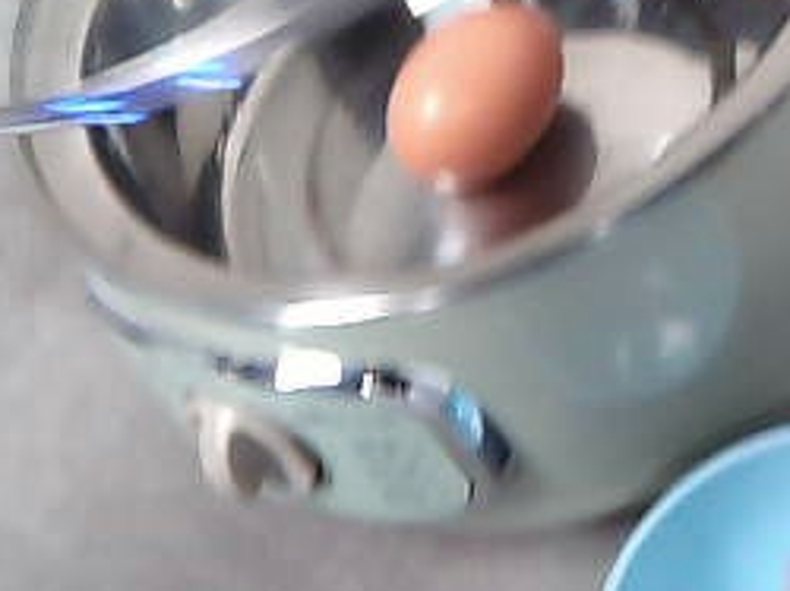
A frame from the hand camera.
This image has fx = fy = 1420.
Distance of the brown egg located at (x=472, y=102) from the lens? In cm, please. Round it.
39 cm

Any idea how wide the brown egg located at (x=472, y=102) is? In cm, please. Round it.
4 cm

